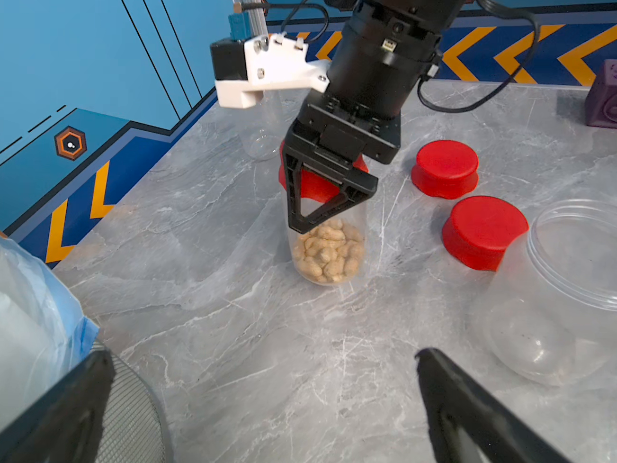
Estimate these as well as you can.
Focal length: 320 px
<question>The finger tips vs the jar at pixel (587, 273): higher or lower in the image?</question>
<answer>In the image, the finger tips appear lower than the jar at pixel (587, 273).</answer>
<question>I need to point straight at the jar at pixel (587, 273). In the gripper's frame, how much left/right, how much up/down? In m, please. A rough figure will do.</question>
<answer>It's 0.18 m right and 0.03 m down in the gripper's frame.</answer>
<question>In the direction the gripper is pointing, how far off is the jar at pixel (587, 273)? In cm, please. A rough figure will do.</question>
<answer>That'd be 8 cm.</answer>
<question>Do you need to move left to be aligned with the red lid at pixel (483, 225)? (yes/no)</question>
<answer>No.</answer>
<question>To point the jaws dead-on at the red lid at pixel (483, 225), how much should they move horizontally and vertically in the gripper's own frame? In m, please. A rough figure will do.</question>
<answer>Move 0.21 m right and 0.08 m down.</answer>
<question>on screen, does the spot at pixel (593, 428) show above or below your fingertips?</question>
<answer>In the photo, the spot at pixel (593, 428) is below the fingertips.</answer>
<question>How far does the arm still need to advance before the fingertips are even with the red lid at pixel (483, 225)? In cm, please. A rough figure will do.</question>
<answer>It's 20 cm.</answer>
